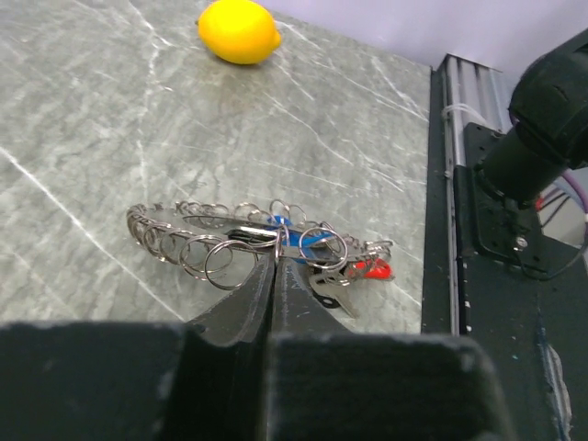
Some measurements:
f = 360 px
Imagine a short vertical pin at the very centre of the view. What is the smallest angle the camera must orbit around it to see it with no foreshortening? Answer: 50°
